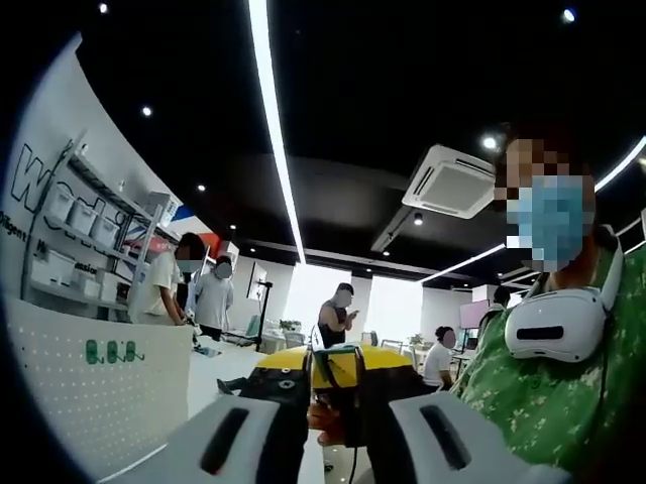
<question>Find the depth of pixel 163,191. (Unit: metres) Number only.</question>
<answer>2.570</answer>
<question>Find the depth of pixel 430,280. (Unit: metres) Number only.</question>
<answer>6.217</answer>
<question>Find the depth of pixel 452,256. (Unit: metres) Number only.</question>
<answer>4.735</answer>
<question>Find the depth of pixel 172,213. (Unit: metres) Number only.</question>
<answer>2.365</answer>
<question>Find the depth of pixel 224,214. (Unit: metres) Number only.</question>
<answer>4.299</answer>
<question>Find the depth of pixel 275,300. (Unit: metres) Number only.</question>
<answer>5.817</answer>
